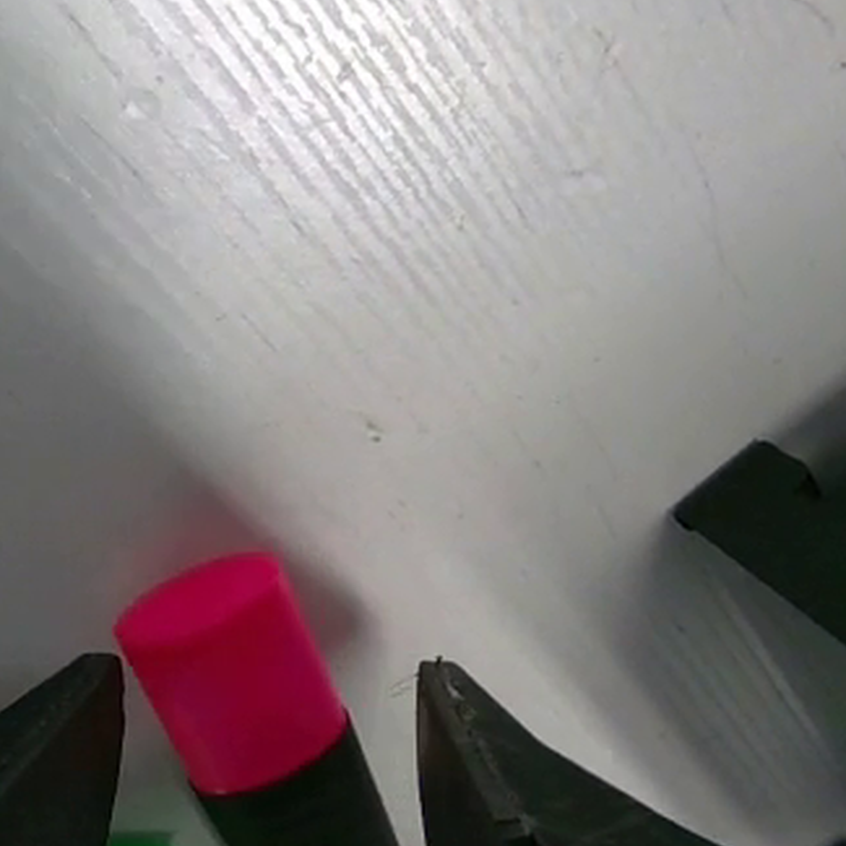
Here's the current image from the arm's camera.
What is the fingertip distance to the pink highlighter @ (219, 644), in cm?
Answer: 0.9 centimetres
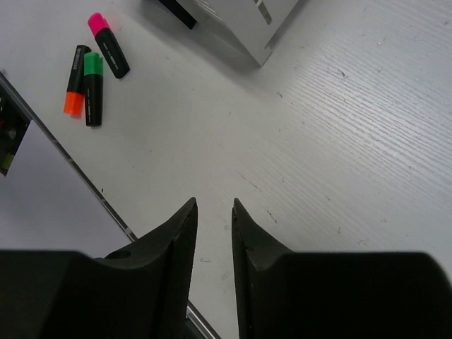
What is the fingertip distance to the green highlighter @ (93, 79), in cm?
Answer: 34.0 centimetres
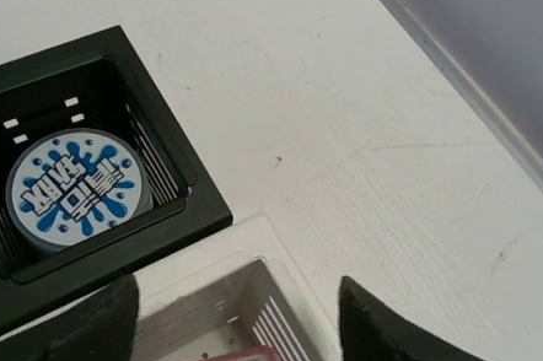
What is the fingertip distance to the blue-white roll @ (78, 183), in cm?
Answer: 11.4 centimetres
